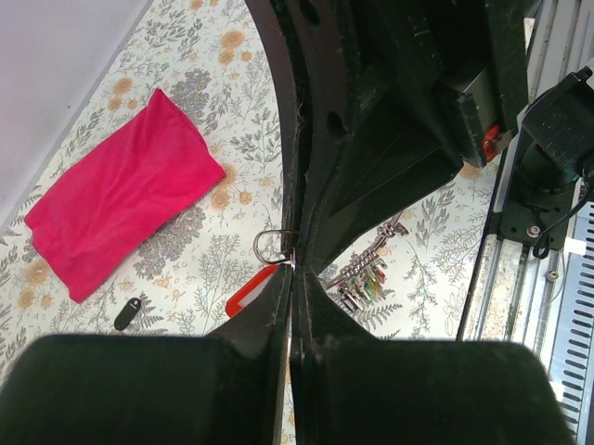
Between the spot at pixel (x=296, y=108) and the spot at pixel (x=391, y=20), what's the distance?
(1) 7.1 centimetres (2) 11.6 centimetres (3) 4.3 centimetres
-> 3
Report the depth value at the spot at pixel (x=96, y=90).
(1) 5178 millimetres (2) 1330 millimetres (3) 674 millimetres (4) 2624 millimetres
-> 3
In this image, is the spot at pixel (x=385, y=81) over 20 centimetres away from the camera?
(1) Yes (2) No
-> 2
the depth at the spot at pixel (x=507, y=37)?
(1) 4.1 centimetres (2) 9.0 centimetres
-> 2
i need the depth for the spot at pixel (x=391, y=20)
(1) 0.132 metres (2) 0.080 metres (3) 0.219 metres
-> 2
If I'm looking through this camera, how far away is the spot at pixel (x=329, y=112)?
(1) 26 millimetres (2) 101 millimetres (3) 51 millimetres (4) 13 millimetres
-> 2
